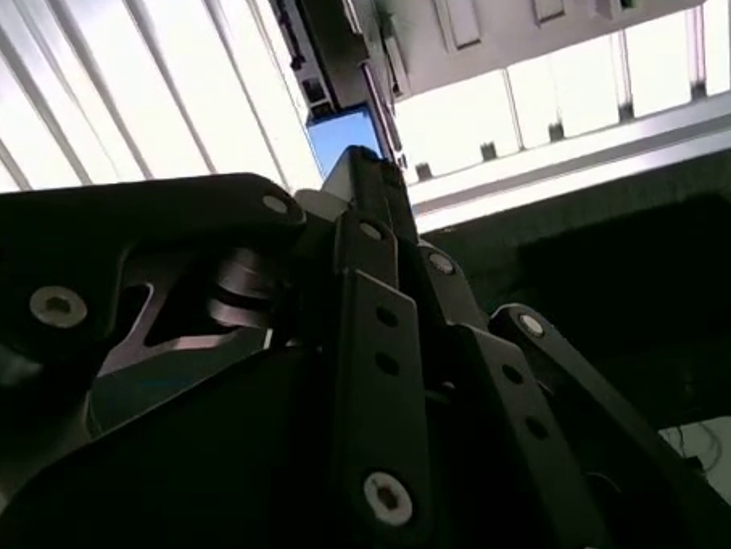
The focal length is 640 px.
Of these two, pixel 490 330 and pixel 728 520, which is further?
pixel 490 330

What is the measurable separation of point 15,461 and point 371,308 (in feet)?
0.163

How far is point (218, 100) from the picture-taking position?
0.355 meters

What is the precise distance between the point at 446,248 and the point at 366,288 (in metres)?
1.292

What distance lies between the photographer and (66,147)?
14.51 inches

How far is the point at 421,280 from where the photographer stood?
121mm

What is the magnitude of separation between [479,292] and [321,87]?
50.44 inches

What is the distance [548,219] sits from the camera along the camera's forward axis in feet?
4.391

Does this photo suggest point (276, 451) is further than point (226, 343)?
No

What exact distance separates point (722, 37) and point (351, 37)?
25.4 centimetres

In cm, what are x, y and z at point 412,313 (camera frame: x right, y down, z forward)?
(0.7, 0.6, 10.1)

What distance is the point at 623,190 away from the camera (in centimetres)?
130.1

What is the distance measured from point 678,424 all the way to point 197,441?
128.8cm

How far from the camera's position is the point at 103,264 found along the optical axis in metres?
0.082

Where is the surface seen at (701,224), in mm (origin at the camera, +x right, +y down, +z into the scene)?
(643, -97, 1261)

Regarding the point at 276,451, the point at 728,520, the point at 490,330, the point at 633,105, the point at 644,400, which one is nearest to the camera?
the point at 276,451

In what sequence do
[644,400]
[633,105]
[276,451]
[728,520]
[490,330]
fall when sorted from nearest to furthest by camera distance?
[276,451]
[728,520]
[490,330]
[633,105]
[644,400]

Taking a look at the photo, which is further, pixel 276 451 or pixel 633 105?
pixel 633 105

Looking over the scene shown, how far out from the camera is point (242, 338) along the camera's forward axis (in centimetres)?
11.0

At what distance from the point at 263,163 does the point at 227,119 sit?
0.034m

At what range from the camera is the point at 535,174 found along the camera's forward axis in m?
0.390

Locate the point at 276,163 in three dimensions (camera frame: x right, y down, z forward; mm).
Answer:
(-54, -67, 381)

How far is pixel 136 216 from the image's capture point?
93 mm
